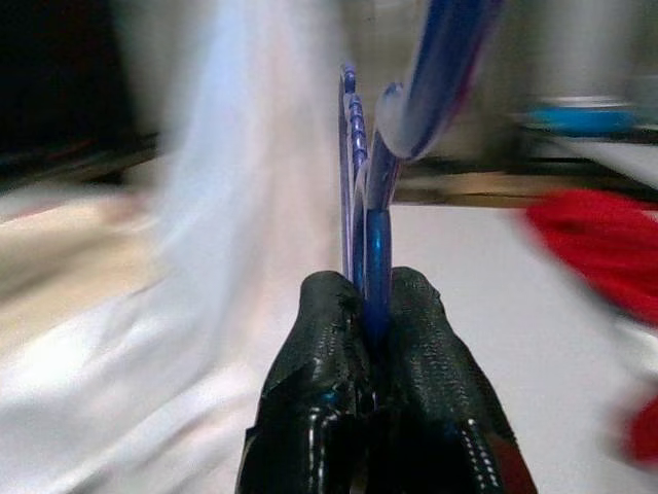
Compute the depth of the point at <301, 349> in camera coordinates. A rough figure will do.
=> 6cm.
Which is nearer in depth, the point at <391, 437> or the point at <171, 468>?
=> The point at <391, 437>.
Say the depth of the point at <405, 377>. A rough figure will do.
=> 6cm.
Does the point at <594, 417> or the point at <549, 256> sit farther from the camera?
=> The point at <549, 256>.
